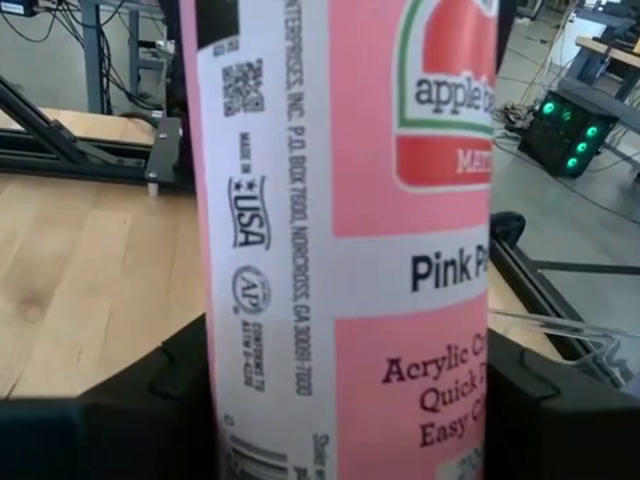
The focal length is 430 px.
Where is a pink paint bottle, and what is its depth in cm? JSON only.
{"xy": [342, 86], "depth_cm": 5.1}
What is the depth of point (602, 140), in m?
2.975
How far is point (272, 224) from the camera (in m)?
0.054
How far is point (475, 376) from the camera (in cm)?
6.3
